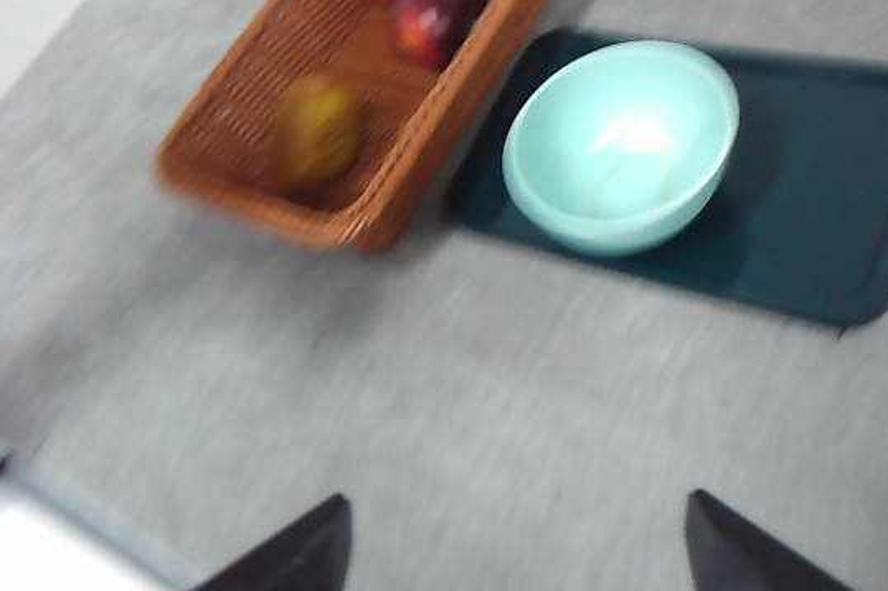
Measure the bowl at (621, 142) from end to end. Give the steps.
True span ≈ 12.6 cm
Edge pixels: (550, 236), (697, 51)
Span in the image = √((697 - 550)² + (236 - 51)²) = 236 px
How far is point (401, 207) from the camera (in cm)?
46.7
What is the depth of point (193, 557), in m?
0.427
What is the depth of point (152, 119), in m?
0.625
